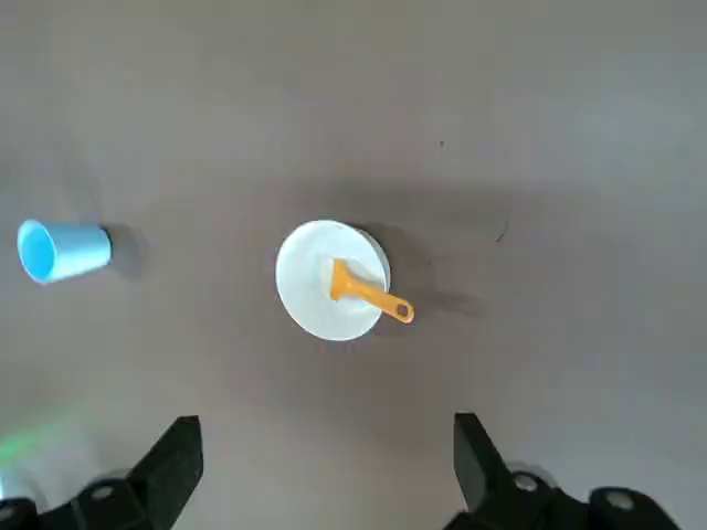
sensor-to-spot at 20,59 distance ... 589 mm.
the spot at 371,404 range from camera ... 479 mm.
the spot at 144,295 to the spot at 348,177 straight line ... 354 mm.
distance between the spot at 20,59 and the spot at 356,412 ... 658 mm.
